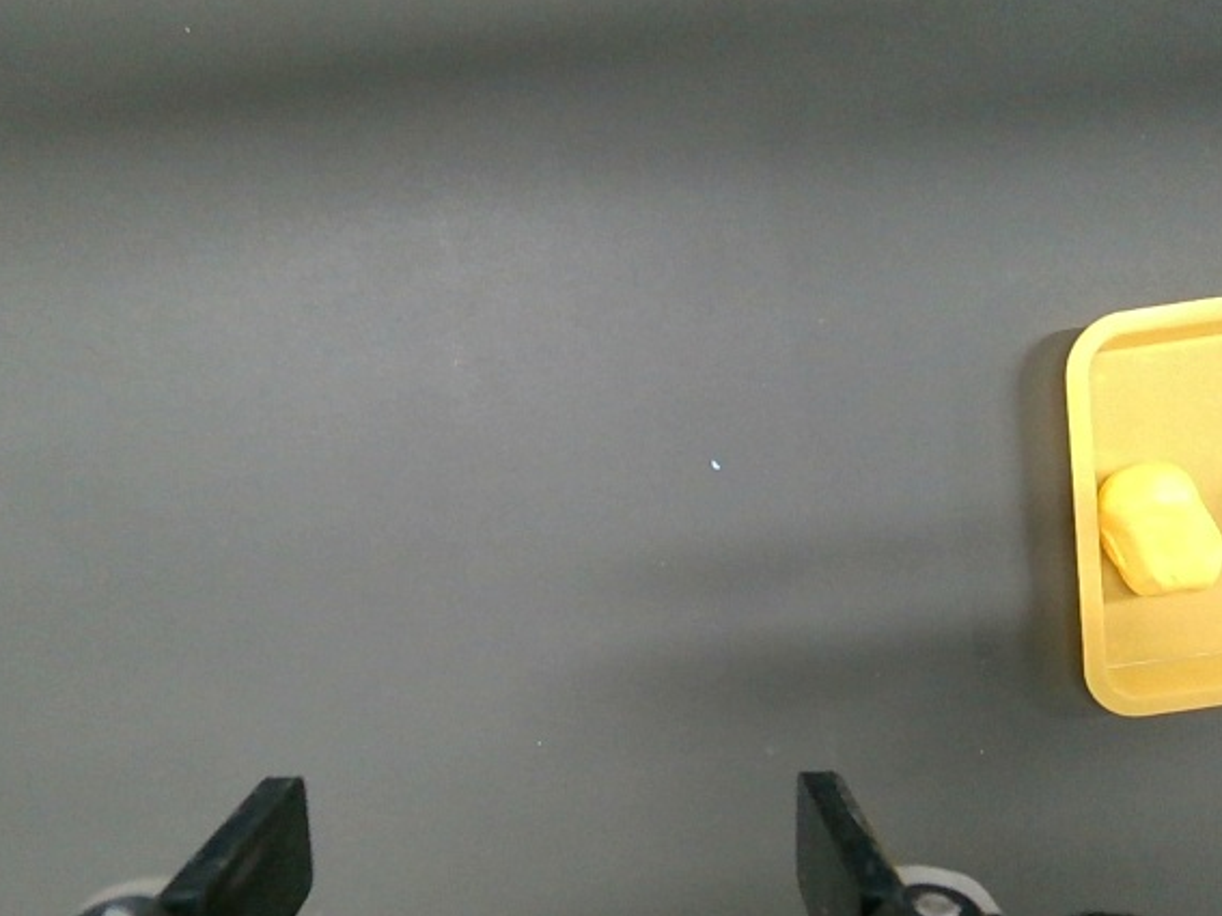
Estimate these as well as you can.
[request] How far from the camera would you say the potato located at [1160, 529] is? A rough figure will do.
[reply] 20 in
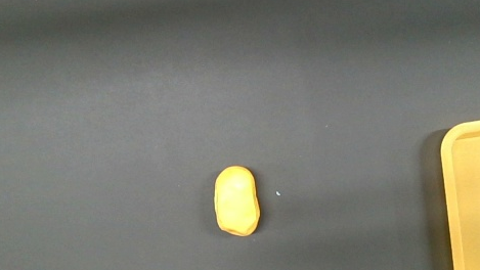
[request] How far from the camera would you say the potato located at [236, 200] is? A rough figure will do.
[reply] 20 in
